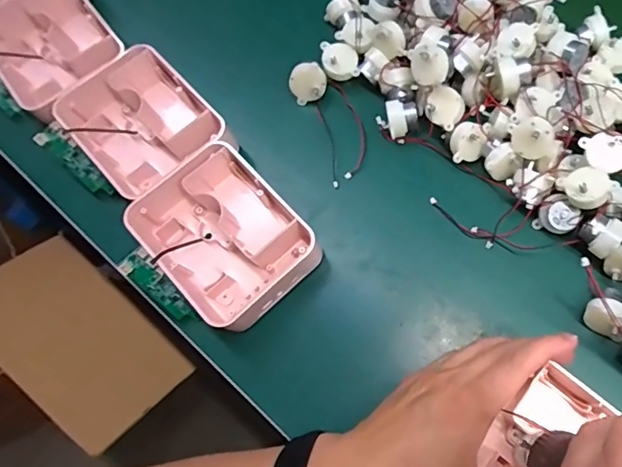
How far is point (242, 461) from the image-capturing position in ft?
1.108

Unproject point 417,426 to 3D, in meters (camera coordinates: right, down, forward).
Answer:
(0.063, 0.112, 0.275)

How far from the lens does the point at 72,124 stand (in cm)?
45.3

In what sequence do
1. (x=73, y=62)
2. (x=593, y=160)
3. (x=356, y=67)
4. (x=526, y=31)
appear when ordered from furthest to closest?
(x=73, y=62) → (x=356, y=67) → (x=526, y=31) → (x=593, y=160)

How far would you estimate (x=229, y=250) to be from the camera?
1.345 ft

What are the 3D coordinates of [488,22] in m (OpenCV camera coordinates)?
(0.161, -0.192, 0.405)

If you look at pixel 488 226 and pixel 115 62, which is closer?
pixel 488 226

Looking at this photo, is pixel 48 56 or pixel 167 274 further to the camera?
pixel 48 56

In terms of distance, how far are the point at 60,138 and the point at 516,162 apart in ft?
1.233

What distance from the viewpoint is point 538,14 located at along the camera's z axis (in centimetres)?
39.5

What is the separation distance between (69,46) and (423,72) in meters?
0.341

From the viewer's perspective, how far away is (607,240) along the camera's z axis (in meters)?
0.320

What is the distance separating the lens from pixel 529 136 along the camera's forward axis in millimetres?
344

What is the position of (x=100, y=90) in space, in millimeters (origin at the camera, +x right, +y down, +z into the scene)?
(-181, -130, 473)

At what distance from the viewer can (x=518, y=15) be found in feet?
1.267

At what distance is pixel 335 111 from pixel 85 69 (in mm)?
225

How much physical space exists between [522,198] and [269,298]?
8.43 inches

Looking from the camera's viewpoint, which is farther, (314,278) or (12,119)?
(12,119)

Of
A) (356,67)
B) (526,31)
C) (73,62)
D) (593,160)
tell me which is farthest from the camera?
(73,62)

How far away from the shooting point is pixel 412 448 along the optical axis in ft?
0.889

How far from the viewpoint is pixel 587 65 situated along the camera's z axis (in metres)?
0.374

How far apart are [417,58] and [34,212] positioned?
3.627ft

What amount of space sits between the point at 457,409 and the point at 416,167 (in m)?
0.215
